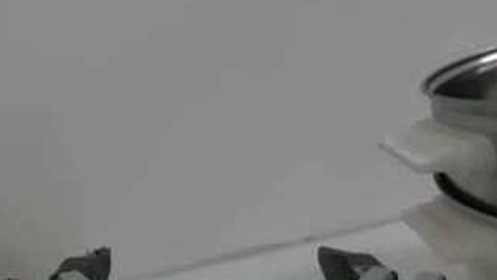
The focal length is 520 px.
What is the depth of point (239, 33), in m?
0.656
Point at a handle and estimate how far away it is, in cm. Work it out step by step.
Pixel: (438, 147)
Endpoints: (381, 146), (494, 146)
Span in the image = 494 − 381 = 113 px
Actual span ≈ 7.7 cm
Distance = focal length × actual span / span in the image = 520 × 7.7 / 113 = 35.4 cm
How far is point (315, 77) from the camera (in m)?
0.661
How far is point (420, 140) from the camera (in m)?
0.344
